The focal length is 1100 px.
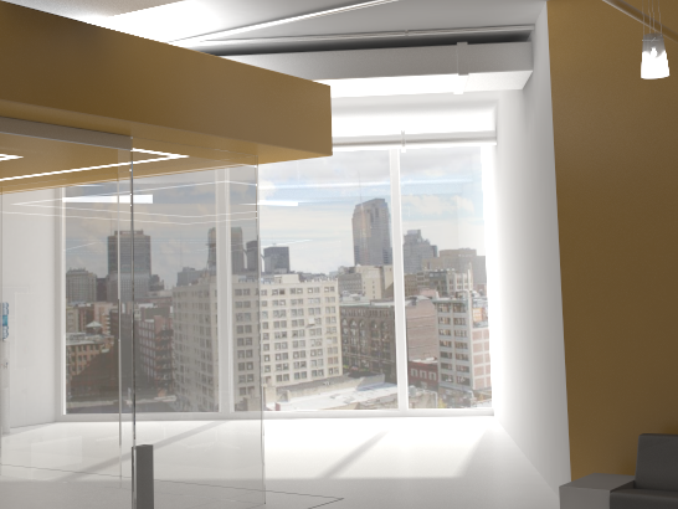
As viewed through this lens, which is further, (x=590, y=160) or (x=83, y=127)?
(x=590, y=160)

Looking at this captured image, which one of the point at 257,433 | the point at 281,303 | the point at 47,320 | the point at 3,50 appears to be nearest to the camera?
the point at 3,50

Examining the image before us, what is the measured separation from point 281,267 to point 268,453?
15.5 ft

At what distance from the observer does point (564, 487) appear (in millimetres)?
8625

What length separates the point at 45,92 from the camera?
7.68m

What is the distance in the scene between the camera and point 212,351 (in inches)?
389

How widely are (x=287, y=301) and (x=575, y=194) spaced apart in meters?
8.87

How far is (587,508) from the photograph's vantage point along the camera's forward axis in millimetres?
8524

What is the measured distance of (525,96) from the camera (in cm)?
1170

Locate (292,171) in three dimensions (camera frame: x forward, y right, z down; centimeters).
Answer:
(1806, -77, -136)

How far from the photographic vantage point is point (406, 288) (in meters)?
17.9

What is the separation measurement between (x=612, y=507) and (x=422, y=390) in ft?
31.1

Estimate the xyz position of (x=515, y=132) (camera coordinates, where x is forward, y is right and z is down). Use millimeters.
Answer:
(12807, 2046, -1420)

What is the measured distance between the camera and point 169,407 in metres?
9.37

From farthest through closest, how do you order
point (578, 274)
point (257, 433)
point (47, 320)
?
point (257, 433) → point (578, 274) → point (47, 320)

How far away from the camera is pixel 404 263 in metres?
17.9

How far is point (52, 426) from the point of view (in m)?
8.29

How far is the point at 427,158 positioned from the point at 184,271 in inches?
353

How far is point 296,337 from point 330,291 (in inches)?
36.7

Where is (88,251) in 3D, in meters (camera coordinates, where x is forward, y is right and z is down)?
(8.67, -1.99, -0.02)

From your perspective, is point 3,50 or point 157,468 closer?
point 3,50

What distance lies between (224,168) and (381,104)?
5.20 metres

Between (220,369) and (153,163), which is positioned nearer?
(153,163)
